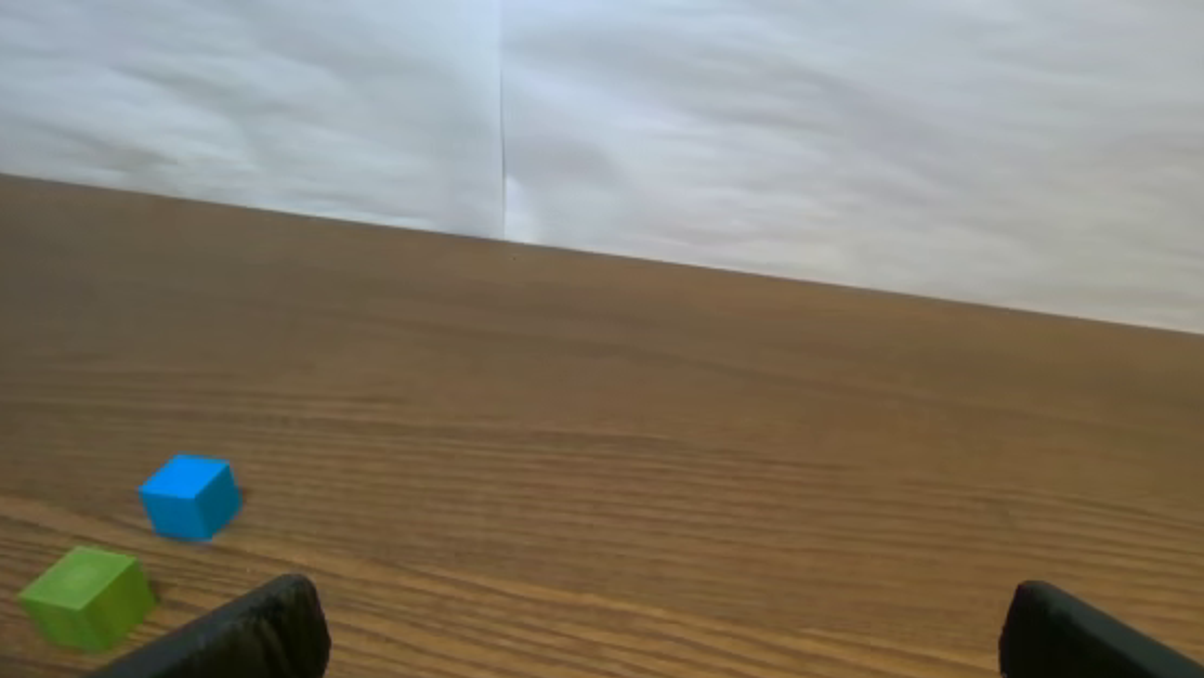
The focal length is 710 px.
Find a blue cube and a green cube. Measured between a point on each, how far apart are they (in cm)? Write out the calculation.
Blue cube: at (189, 497), depth ≈ 31.1 cm
Green cube: at (89, 596), depth ≈ 25.8 cm
Difference across the image ≈ 2.9 cm
Depth difference = 31.1 - 25.8 = 5.3 cm
Total distance = √(difference across the image² + depth difference²) = √(2.9² + 5.3²) = 6.0 cm
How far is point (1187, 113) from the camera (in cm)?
50.8
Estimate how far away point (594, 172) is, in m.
0.603
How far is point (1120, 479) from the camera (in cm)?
41.7
